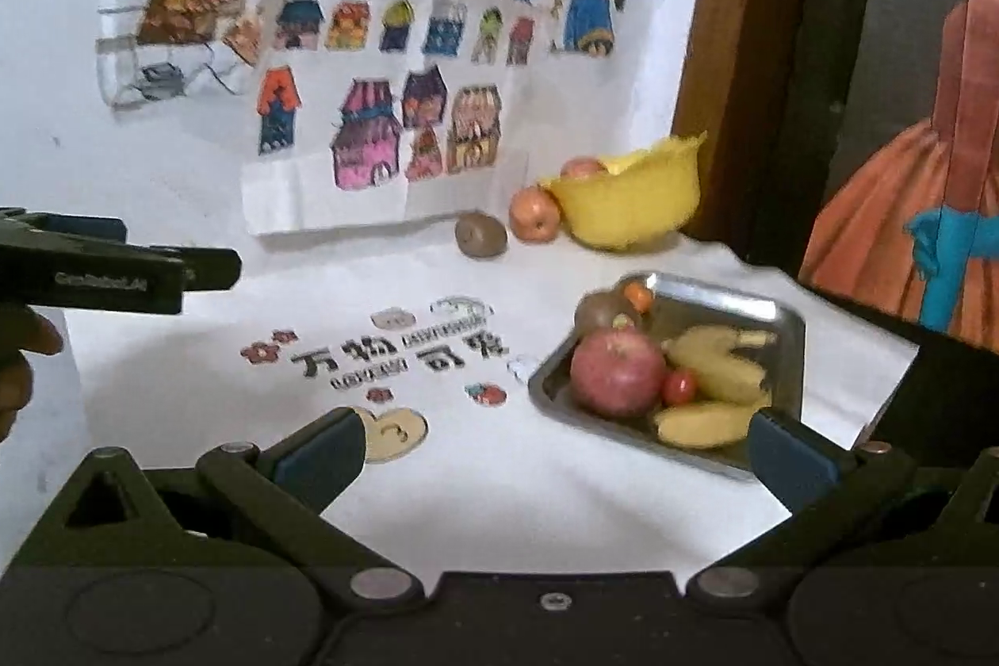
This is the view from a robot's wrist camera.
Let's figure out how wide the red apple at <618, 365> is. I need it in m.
Somewhere near 0.068 metres.
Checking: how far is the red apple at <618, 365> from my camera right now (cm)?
40.9 centimetres from the camera.
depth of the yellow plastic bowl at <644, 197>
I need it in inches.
The camera is 26.3 inches from the yellow plastic bowl at <644, 197>.
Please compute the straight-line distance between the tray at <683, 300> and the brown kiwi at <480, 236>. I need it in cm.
It comes to 23.3 centimetres.
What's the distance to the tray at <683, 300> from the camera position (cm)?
64.0 centimetres, roughly.
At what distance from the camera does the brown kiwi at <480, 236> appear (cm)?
It's 64.7 centimetres away.
